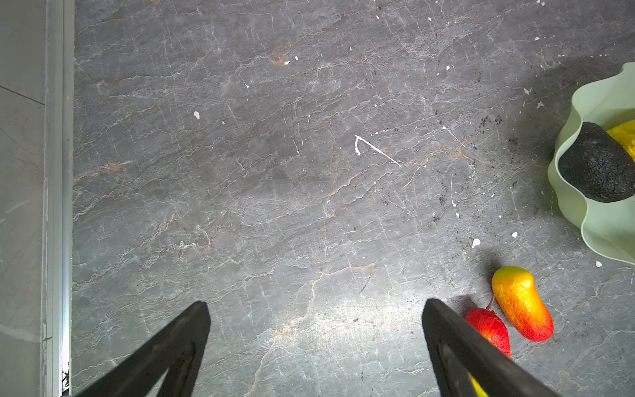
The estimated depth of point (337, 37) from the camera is 29 centimeters.
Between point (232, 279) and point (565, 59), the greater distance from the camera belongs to point (565, 59).
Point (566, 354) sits 27 centimeters from the camera.
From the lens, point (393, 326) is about 26 centimeters away.
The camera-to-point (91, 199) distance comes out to 26 centimeters.
